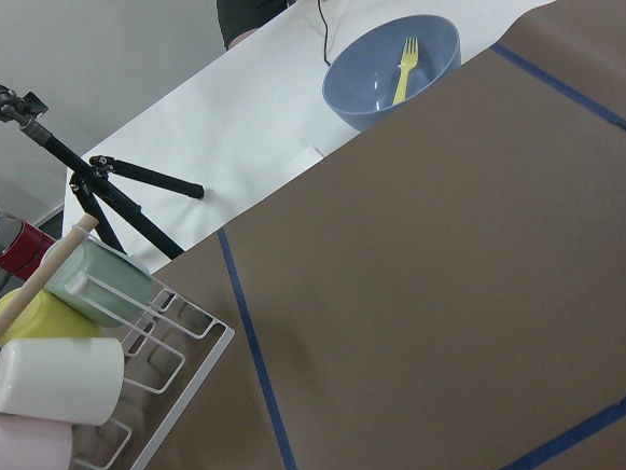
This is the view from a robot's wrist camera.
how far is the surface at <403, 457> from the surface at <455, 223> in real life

Close to 8 inches.

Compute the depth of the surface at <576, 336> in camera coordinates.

It's about 14 inches away.

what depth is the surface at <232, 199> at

Somewhere near 33 inches.

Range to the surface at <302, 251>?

About 21 inches from the camera.

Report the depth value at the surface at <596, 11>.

The camera is 21 inches from the surface at <596, 11>.

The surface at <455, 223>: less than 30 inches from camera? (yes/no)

Yes.

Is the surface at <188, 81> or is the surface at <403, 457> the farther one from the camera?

I think the surface at <188, 81>.

